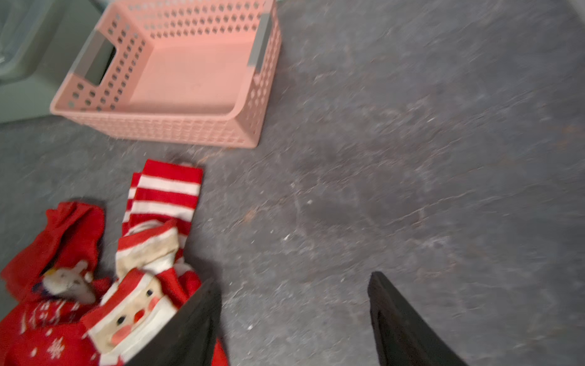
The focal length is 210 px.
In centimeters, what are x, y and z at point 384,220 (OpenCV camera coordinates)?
(10.3, 3.9, 23.8)

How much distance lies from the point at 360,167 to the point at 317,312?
0.159 metres

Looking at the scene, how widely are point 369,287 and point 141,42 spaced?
20.31 inches

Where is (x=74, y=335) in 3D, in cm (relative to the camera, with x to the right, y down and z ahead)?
(-22.5, 14.6, 22.1)

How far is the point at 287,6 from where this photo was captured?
372 millimetres

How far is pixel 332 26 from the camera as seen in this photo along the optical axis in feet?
1.105

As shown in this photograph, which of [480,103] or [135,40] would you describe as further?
[135,40]

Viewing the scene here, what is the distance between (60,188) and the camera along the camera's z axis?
0.347 m

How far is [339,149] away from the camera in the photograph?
27.3 cm

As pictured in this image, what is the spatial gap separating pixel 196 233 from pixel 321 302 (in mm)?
173

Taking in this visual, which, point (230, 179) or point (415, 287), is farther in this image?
point (230, 179)

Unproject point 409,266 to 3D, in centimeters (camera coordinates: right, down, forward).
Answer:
(12.0, 8.0, 22.0)

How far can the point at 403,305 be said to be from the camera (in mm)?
73

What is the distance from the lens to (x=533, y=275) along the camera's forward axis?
0.655 ft

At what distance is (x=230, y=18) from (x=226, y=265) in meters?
0.356

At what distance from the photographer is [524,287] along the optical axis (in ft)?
0.651

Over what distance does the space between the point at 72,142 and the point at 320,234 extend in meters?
0.465

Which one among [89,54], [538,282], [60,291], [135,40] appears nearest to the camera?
[538,282]

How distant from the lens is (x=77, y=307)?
24.6 cm

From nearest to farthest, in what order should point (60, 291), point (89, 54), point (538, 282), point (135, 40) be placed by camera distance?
1. point (538, 282)
2. point (60, 291)
3. point (89, 54)
4. point (135, 40)

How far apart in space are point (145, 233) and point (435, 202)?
13.07 inches

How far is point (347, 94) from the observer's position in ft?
0.966

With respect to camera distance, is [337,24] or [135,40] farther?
[135,40]
